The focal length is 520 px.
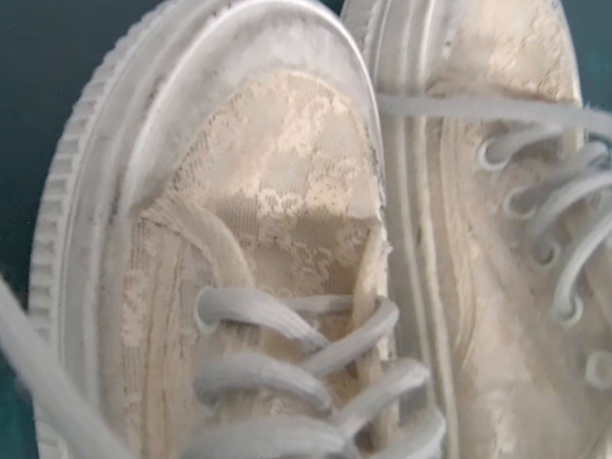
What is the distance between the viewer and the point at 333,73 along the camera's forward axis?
15.7cm

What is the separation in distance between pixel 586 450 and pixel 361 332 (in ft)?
0.218

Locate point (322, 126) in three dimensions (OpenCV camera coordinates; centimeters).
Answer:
(0.4, -2.7, 15.3)

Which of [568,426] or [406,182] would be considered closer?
[568,426]

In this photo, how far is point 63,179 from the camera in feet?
0.376

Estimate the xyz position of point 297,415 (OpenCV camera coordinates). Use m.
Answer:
(-0.002, 0.033, 0.098)

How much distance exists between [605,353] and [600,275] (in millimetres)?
20

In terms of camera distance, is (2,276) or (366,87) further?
(366,87)

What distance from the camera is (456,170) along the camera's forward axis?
0.172 meters

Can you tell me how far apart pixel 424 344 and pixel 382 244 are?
30mm

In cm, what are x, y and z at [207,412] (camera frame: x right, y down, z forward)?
(-2.1, 3.6, 10.6)

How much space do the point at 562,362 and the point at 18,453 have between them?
0.493 ft

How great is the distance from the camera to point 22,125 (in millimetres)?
140

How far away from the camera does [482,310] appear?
159mm

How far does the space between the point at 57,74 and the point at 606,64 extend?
275 mm

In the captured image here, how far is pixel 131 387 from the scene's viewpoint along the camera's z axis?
110 mm

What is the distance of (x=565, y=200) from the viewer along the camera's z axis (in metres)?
0.164

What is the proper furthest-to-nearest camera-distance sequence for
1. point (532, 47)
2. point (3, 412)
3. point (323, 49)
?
point (532, 47) → point (323, 49) → point (3, 412)

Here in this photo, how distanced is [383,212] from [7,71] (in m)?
0.119

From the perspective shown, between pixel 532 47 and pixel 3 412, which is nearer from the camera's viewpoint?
pixel 3 412

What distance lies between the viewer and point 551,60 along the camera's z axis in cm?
20.8

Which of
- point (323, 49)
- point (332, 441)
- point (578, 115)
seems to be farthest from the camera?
point (578, 115)

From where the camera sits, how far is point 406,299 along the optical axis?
0.162 m
